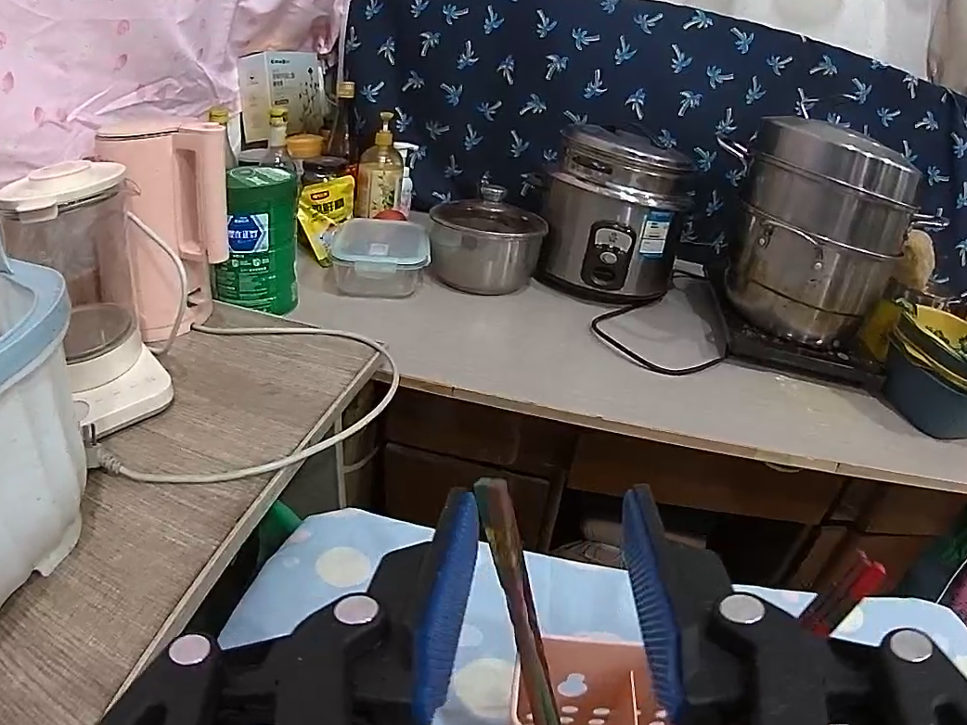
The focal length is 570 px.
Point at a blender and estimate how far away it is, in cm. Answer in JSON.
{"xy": [90, 217], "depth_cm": 37.0}
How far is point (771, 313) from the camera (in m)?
0.818
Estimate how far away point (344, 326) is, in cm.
71.3
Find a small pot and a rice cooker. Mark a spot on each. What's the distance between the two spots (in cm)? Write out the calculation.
Small pot: at (487, 242), depth ≈ 83.6 cm
Rice cooker: at (616, 209), depth ≈ 84.2 cm
Offset across the image ≈ 20.1 cm
Depth offset = 84.2 - 83.6 = 0.6 cm
Total distance = sqrt(offset across the image^2 + depth offset^2) = sqrt(20.1^2 + 0.6^2) = 20.1 cm
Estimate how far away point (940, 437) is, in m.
0.723
